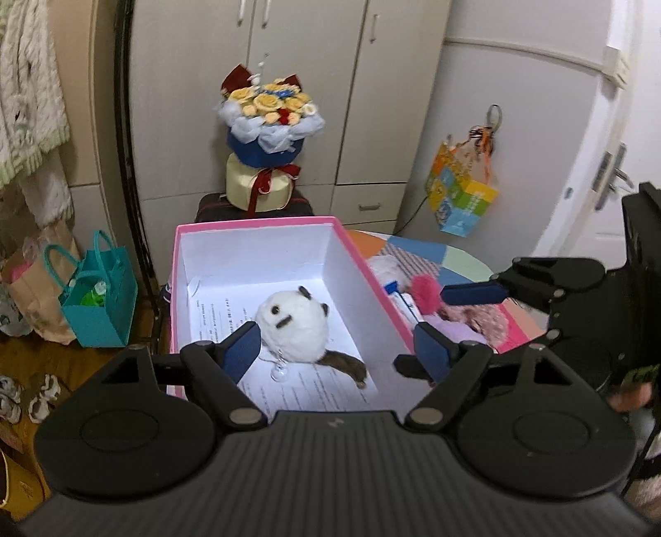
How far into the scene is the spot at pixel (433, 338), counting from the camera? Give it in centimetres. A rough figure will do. 11 cm.
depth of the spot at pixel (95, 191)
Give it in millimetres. 859 mm.
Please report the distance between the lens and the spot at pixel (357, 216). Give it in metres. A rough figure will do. 1.30 m.
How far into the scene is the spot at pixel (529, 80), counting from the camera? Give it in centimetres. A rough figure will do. 66 cm.
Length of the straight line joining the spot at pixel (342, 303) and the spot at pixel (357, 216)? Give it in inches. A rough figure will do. 36 in.
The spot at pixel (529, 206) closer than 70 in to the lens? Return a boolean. True
